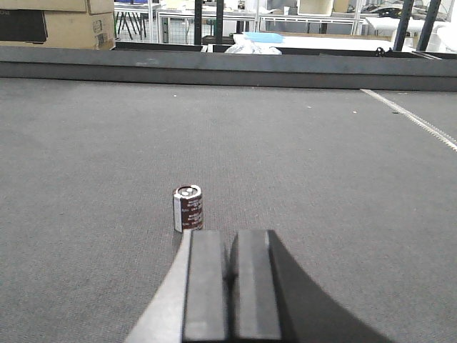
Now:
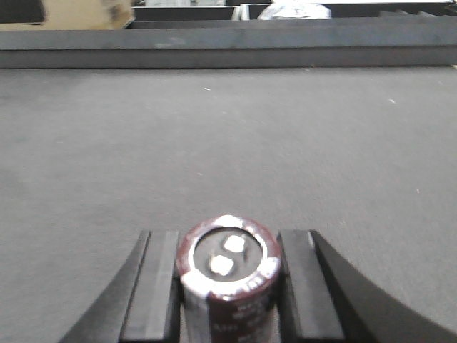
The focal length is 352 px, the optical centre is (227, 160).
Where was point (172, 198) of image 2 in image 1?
[147, 150]
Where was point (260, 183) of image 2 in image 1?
[209, 145]
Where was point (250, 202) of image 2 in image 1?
[201, 153]
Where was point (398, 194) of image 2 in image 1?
[298, 151]
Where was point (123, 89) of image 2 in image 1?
[108, 93]
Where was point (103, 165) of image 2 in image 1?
[97, 134]
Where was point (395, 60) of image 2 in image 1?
[319, 83]
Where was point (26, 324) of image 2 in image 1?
[57, 199]
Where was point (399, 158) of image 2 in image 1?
[305, 135]
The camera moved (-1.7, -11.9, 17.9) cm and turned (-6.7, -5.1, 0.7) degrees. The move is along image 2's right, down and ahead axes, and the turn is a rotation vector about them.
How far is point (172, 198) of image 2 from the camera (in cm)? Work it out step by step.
In image 1: (147, 150)
Lens distortion: small
Without the rotation = (147, 150) rotated by (6.7, 5.1, -0.7) degrees = (178, 110)
Parallax in y = 110 − 198 = -88 px
Pixels from centre = 110 − 160 = -50 px
Depth = (focal length × move down − pixels from centre × move ahead) / parallax = (352 × (-11.9) − (-50) × 17.9) / (-88) = (-4188.8 − (-895)) / (-88) = -3293.8 / (-88) = 37.4 cm
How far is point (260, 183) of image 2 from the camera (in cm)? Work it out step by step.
In image 1: (209, 145)
Lens distortion: small
Without the rotation = (209, 145) rotated by (6.7, 5.1, -0.7) degrees = (240, 103)
Parallax in y = 103 − 183 = -80 px
Pixels from centre = 103 − 160 = -57 px
Depth = (focal length × move down − pixels from centre × move ahead) / parallax = (352 × (-11.9) − (-57) × 17.9) / (-80) = (-4188.8 − (-1020.3)) / (-80) = -3168.5 / (-80) = 39.6 cm
